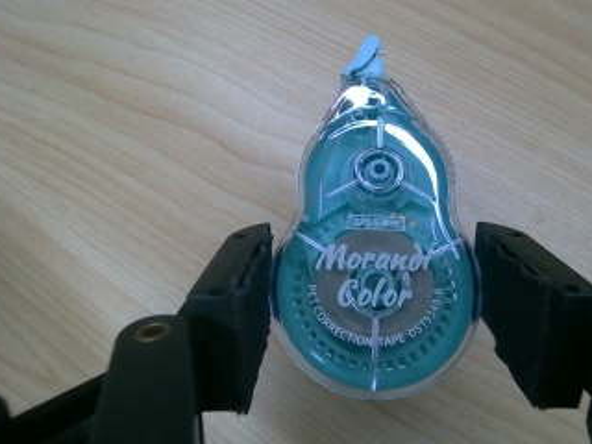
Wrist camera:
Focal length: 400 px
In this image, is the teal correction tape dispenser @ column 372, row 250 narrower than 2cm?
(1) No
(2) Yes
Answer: 1
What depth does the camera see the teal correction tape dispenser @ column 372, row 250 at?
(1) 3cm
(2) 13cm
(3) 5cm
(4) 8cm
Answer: 4
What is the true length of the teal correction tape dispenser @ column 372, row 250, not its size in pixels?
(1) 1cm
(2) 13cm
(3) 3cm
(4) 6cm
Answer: 4
